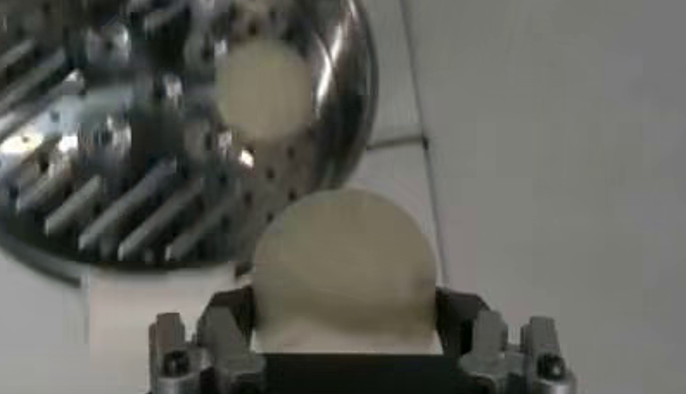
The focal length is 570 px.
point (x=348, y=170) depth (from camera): 0.360 metres
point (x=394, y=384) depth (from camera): 0.154 metres
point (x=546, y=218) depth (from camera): 0.458 metres
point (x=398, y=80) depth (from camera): 0.658 metres
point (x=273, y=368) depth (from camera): 0.161 metres
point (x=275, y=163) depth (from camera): 0.422 metres
